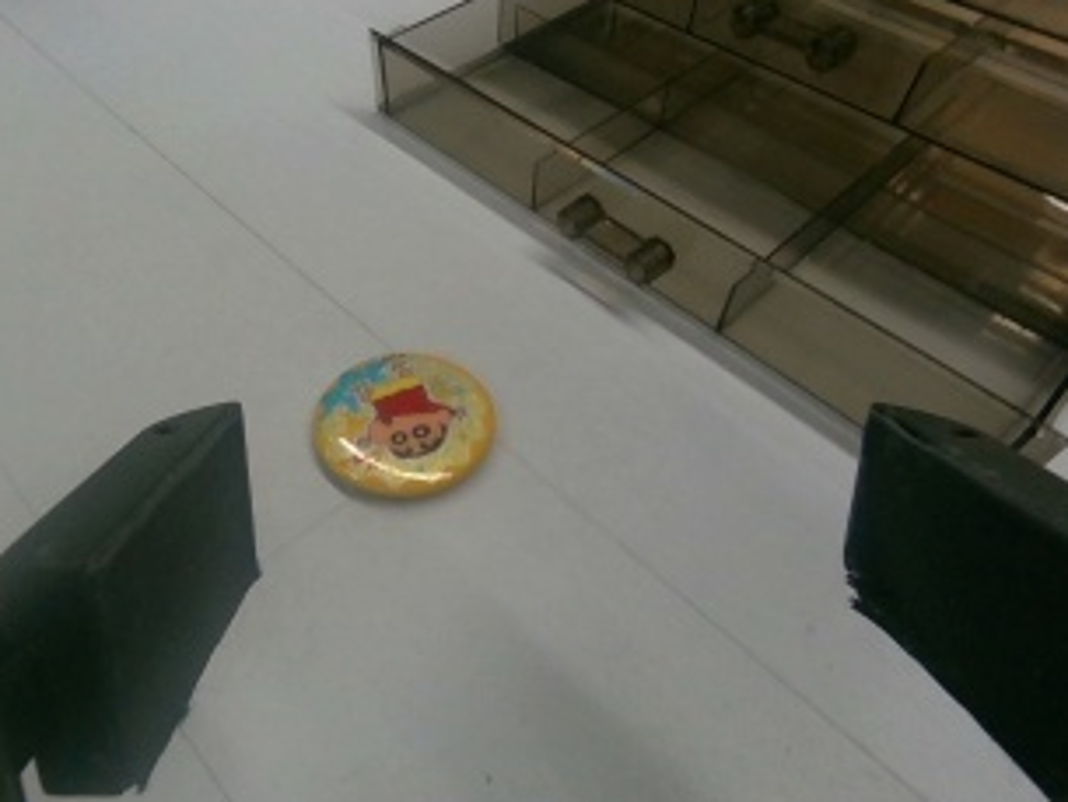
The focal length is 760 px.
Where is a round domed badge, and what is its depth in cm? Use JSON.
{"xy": [404, 418], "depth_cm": 18.4}
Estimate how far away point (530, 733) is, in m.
0.148
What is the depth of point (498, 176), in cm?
24.6
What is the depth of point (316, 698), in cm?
15.0
